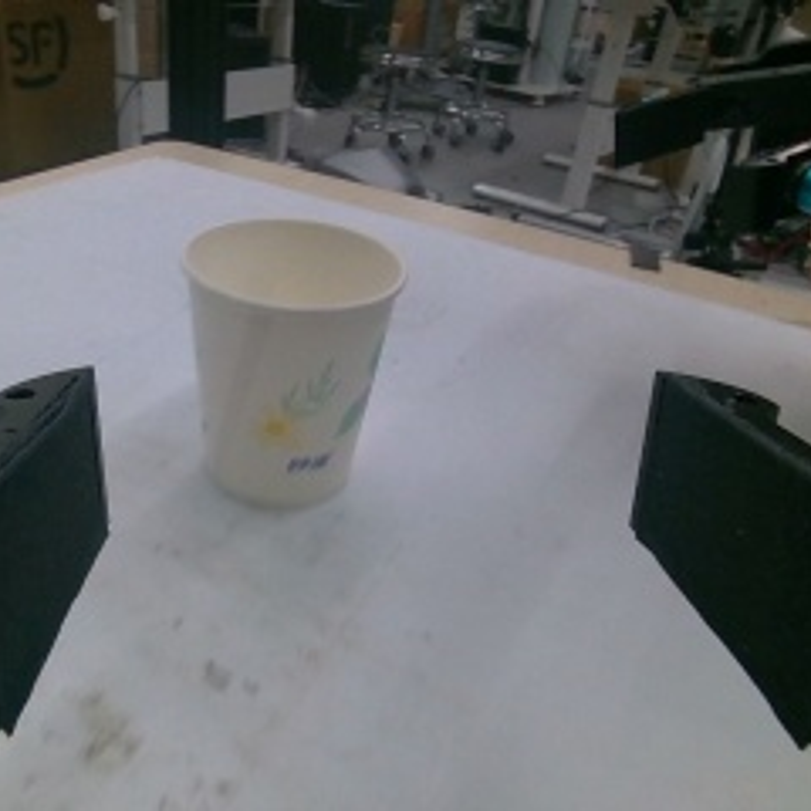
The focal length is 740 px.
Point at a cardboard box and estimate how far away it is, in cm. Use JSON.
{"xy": [32, 45], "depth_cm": 224.6}
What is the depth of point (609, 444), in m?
0.30
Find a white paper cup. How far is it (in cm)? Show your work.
Position in the image: (295, 282)
Edges: (293, 221), (293, 505)
Size in pixels = 505 - 221 = 284 px
Real size ≈ 9.9 cm
Distance from the camera = focal length * real size / size in pixels = 740 * 9.9 / 284 = 25.8 cm
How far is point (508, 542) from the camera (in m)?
0.25
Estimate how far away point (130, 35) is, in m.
2.02
